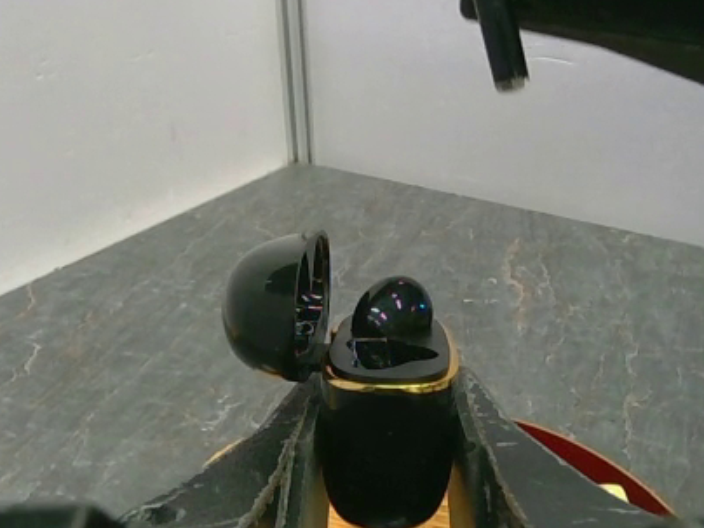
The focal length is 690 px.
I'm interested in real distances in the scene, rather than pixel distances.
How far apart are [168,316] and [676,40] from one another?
0.548 metres

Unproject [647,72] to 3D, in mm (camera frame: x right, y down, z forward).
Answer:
(314, -204, 713)

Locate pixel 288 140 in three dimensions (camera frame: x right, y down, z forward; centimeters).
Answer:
(-9.0, -17.8, 101.0)

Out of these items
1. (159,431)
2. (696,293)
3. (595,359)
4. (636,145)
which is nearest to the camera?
(159,431)

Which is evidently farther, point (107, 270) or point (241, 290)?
point (107, 270)

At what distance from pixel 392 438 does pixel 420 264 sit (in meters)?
0.583

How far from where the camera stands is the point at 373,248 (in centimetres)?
72.5

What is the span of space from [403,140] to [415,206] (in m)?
0.135

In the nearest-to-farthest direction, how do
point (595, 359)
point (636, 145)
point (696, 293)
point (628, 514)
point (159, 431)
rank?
point (628, 514) → point (159, 431) → point (595, 359) → point (696, 293) → point (636, 145)

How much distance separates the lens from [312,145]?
1011mm

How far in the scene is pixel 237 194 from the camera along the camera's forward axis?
875mm

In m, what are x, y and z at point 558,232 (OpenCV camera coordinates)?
(0.230, -0.035, 0.748)

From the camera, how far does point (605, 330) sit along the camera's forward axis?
1.863ft

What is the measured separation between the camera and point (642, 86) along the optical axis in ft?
2.370

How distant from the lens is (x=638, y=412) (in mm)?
471

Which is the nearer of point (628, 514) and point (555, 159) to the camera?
point (628, 514)

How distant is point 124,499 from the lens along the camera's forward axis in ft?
1.383

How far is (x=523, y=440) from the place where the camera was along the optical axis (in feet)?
0.336

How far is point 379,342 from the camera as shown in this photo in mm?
116

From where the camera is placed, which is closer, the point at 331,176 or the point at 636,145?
the point at 636,145

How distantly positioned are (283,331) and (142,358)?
1.579 feet

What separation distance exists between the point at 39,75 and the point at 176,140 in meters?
0.184

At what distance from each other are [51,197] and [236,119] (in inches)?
10.81
